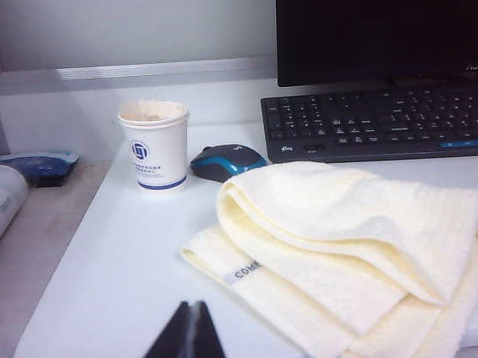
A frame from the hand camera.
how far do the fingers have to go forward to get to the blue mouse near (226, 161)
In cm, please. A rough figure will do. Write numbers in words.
Thirty-two centimetres.
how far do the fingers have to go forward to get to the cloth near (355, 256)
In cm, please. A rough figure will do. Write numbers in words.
Fifteen centimetres.
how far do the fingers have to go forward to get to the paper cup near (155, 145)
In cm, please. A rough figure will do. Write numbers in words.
Twenty-nine centimetres.
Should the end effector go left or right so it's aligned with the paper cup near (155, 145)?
Left.
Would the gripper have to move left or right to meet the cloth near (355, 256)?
Right.
